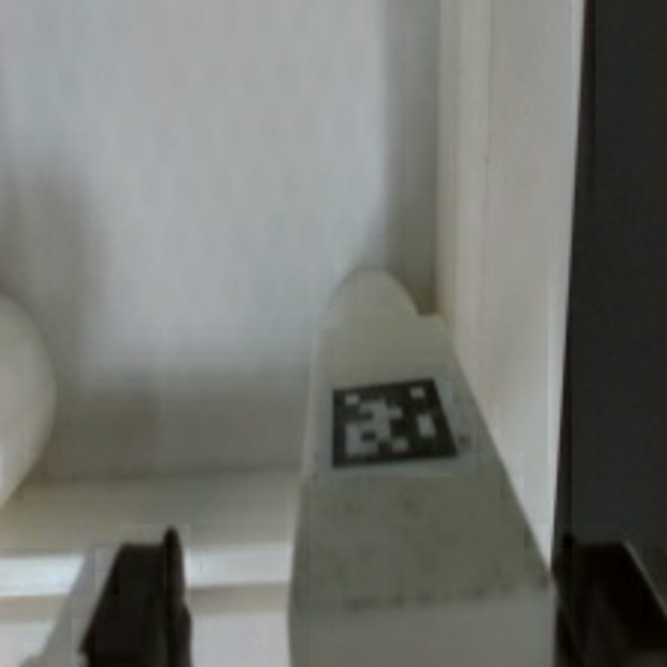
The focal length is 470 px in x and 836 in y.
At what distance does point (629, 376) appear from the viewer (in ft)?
0.484

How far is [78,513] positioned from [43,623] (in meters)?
0.020

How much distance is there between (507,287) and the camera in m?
0.115

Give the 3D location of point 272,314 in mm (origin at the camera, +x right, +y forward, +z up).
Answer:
(-20, 141, 2)

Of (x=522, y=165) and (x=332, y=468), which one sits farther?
(x=522, y=165)

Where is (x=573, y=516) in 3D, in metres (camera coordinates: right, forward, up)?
(0.077, 0.155, -0.035)

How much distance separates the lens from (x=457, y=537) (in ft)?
0.207

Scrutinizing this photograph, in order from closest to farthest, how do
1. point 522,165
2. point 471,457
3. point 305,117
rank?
point 471,457, point 522,165, point 305,117

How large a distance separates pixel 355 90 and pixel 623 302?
89mm

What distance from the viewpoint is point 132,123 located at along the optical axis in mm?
133

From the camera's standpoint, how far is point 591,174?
138mm

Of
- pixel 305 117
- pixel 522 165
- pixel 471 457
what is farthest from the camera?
pixel 305 117

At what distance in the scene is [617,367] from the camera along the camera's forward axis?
14.7 cm

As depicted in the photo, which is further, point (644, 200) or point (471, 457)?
point (644, 200)

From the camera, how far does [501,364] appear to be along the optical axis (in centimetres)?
11.8

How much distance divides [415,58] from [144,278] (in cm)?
8.6

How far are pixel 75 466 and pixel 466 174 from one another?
127 mm

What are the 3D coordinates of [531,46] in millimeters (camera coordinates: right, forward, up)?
(43, 106, 36)

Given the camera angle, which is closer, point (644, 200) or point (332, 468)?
point (332, 468)

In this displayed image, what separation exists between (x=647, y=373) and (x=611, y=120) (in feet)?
0.154

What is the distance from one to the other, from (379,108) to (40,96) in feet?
0.311

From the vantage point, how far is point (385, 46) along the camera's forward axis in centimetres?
13.0

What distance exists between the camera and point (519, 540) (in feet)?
0.202
